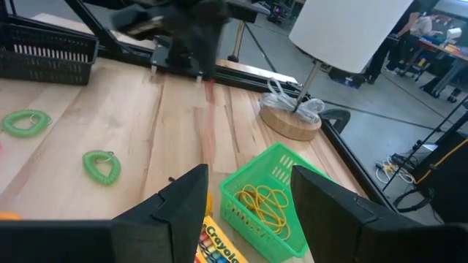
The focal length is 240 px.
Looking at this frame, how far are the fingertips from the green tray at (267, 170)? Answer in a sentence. The green tray at (267, 170) sits 276 mm from the gripper's fingertips.
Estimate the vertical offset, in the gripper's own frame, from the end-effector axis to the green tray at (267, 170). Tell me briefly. Go 133 mm down.
